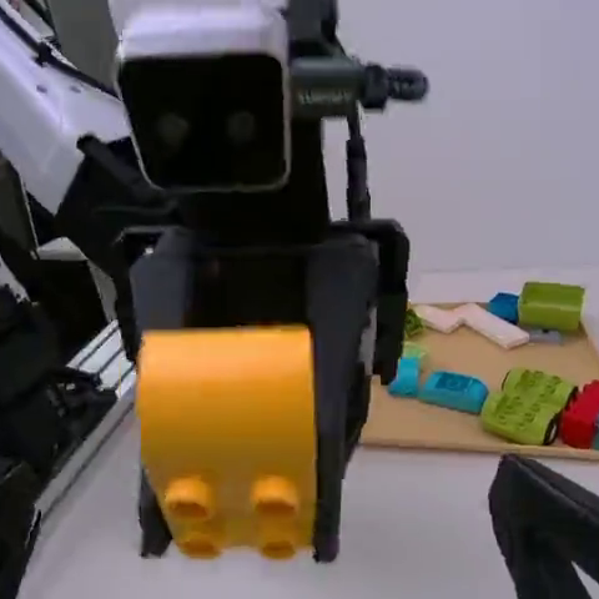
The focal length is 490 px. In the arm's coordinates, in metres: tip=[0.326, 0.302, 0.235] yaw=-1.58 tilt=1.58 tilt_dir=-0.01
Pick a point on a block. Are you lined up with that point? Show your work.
Block: at (227, 431)
Spot straight below the gripper: (265, 484)
Gap right in the picture ≈ -0.004 m
Gap up in the picture ≈ -0.004 m
Picture right, in the arm's axes = (cos(yaw), sin(yaw)) = (cos(-1.58), sin(-1.58)) = (-0.009, -1.000)
Picture up, in the arm's axes = (-sin(yaw), cos(yaw)) = (1.000, -0.009)
Move = gap right * picture right + gap up * picture up = -0.004 * (-0.009, -1.000) + (-0.004) * (1.000, -0.009) = (-0.004, 0.004) m
Goal = tip + move = (0.326, 0.302) + (-0.004, 0.004) = (0.322, 0.306) m
Distance to move = sqrt((-0.004)^2 + 0.004^2) = 0.006 m
Lined up (within 0.02 m)? 0.006 < 0.02, so yes
